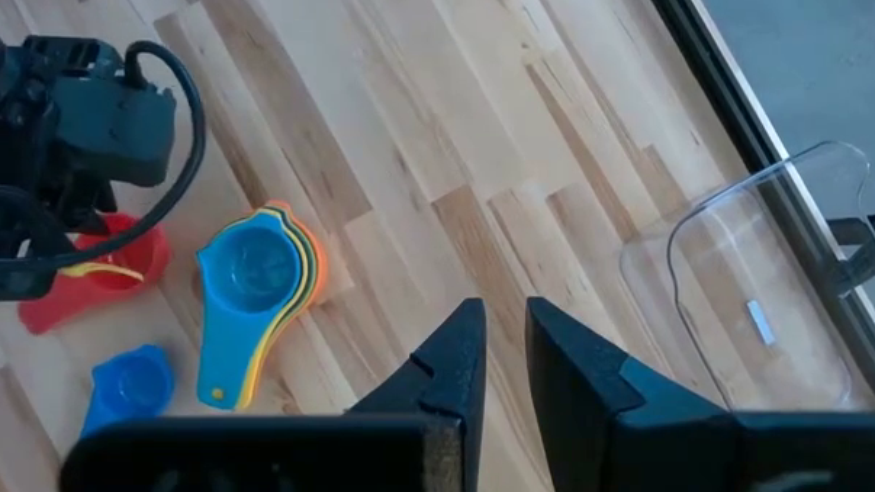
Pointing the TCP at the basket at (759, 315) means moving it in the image down.
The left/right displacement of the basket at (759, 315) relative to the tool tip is 26.0cm right.
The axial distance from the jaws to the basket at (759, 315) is 28.0cm.
